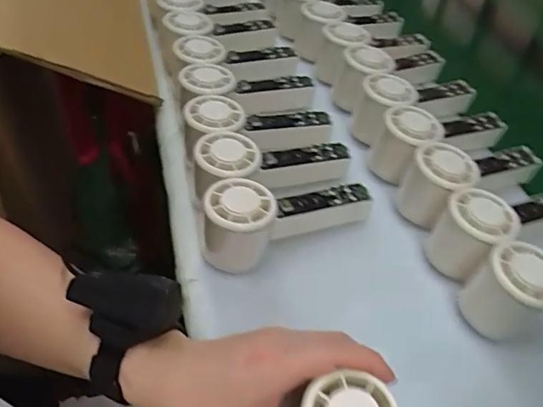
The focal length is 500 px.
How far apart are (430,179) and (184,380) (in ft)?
0.848

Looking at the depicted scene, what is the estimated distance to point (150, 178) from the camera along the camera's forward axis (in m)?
1.153

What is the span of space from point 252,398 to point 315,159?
0.802ft

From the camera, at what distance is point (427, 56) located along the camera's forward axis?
0.592 meters

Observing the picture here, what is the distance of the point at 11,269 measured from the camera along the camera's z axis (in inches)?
14.28

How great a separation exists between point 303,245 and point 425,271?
10.6 cm

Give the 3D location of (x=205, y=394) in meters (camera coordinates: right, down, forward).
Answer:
(-0.038, 0.111, 0.288)

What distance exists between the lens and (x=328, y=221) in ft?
1.435

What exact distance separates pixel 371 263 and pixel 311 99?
8.07 inches

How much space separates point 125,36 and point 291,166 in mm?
357

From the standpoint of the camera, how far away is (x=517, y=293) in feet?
1.114

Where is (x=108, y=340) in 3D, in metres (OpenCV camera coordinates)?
(-0.102, 0.086, 0.313)

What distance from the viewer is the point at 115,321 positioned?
12.23 inches

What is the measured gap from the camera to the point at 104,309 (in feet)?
1.026

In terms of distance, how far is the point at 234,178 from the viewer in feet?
1.340

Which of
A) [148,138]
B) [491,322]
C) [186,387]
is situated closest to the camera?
[186,387]

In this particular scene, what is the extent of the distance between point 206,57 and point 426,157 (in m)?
0.256

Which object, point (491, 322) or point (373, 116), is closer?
point (491, 322)

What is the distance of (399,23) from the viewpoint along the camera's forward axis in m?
0.666

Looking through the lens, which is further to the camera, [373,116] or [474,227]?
[373,116]

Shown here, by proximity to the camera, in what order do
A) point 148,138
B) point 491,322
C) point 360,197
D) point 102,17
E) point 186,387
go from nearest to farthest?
point 186,387 → point 491,322 → point 360,197 → point 102,17 → point 148,138

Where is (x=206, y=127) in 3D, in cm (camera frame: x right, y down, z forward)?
(-5.8, -6.8, 45.2)
